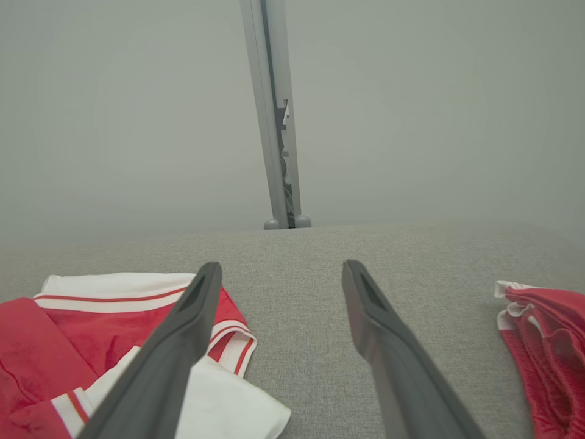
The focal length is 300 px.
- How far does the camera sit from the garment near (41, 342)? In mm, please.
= 185
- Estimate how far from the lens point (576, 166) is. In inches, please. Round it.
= 26
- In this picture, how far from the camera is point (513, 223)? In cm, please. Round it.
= 41
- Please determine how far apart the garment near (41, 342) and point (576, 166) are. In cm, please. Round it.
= 92
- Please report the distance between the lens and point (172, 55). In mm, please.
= 580
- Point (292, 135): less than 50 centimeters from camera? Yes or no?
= No
